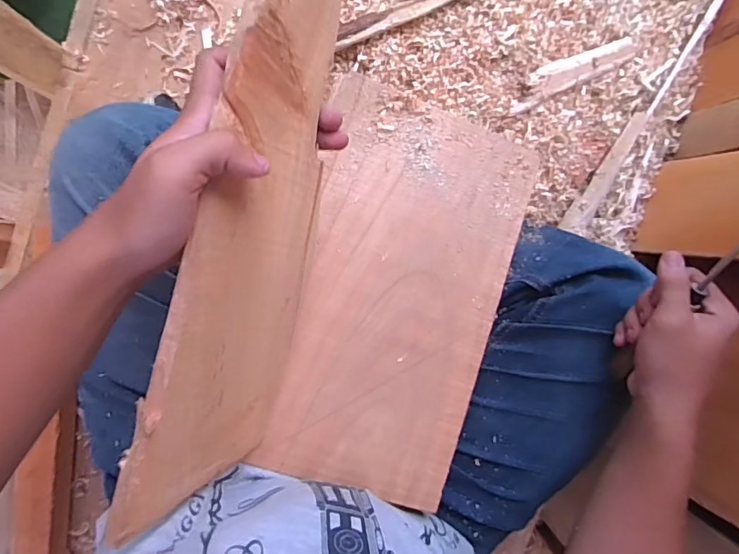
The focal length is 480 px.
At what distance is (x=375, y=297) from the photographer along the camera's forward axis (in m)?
0.400

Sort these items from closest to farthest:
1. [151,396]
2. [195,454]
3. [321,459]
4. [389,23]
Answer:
1. [151,396]
2. [195,454]
3. [321,459]
4. [389,23]

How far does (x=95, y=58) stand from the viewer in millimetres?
536

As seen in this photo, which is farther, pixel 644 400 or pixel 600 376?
pixel 600 376

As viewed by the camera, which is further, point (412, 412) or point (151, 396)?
point (412, 412)

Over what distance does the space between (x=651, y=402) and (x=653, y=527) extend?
3.51 inches

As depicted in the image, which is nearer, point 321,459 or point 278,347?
point 278,347

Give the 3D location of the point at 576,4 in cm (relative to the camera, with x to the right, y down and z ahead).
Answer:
(24.9, -32.8, 58.2)

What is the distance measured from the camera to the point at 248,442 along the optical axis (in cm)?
34.8

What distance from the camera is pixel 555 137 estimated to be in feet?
1.911

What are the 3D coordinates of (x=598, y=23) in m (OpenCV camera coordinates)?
(0.277, -0.307, 0.585)

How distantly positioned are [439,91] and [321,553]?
0.491 m

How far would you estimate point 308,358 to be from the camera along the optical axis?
385 mm

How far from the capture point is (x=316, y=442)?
38.4 cm

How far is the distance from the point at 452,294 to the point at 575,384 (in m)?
0.129

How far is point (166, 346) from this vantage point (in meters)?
0.255

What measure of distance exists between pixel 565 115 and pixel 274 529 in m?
0.539

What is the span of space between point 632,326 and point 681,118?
352mm

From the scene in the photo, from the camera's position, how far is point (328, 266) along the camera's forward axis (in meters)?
0.393

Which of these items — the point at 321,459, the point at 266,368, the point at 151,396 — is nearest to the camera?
the point at 151,396

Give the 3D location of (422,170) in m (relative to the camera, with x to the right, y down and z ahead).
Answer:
(0.046, -0.091, 0.415)

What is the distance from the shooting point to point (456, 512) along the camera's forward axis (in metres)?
0.445

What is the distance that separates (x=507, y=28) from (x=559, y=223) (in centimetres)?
24.0
